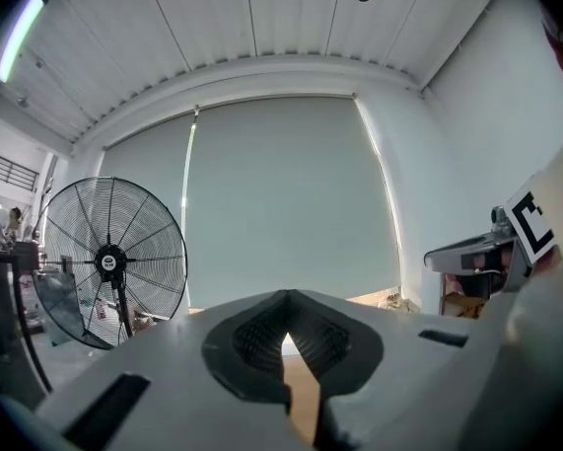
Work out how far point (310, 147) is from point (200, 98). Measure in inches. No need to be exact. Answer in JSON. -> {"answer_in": 50}
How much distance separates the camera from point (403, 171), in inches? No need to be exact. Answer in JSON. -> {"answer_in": 36}
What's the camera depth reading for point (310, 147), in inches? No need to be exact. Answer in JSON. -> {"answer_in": 45}
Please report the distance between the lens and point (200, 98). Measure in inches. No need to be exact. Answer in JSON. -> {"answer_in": 44}
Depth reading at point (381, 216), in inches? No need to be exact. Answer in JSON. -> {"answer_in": 42}
